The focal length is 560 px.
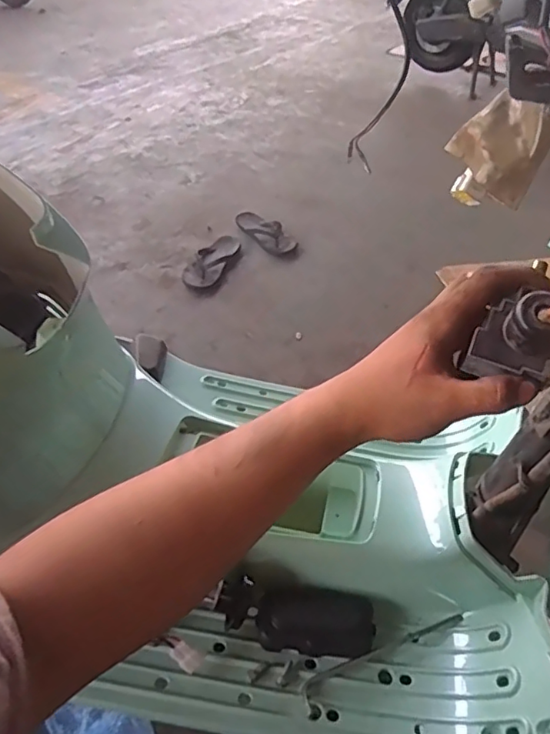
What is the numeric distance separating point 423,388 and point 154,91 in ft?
8.245

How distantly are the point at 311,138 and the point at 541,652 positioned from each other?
2036 mm

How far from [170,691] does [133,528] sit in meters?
0.276

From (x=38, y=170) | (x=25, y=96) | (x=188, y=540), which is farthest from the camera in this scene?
(x=25, y=96)

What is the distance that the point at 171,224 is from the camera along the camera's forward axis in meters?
1.709

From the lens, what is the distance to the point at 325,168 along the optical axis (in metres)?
2.026

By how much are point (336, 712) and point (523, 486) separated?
0.256 meters

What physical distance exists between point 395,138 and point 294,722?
1.762 meters

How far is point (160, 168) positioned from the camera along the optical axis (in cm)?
191.9

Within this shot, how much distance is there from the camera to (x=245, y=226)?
166.5 centimetres

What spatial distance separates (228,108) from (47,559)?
2337 mm

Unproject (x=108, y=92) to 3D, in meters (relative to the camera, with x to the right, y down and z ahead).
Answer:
(-0.744, -1.233, 2.457)

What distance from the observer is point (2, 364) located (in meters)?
0.445

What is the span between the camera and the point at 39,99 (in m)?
2.287

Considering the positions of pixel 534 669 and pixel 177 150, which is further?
pixel 177 150

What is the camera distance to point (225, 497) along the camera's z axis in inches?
13.29

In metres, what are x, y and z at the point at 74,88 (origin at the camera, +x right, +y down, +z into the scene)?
(-0.876, -1.222, 2.403)

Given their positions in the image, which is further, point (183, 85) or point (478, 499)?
point (183, 85)

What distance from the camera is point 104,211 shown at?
1.733 metres

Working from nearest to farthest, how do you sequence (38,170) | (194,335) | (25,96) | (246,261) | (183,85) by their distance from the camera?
(194,335)
(246,261)
(38,170)
(25,96)
(183,85)

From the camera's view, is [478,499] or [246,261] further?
[246,261]

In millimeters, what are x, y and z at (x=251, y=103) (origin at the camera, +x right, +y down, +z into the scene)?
(-103, -1165, 2381)

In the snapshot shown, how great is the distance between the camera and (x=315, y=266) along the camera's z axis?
5.083ft
